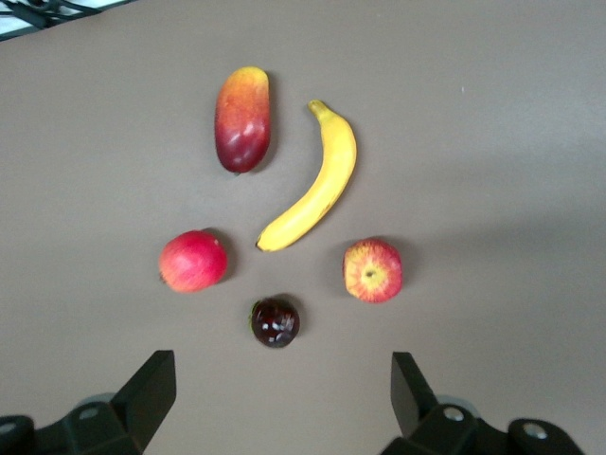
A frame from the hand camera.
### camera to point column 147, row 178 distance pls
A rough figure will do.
49 cm

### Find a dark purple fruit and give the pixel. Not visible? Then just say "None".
column 276, row 321

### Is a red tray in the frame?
no

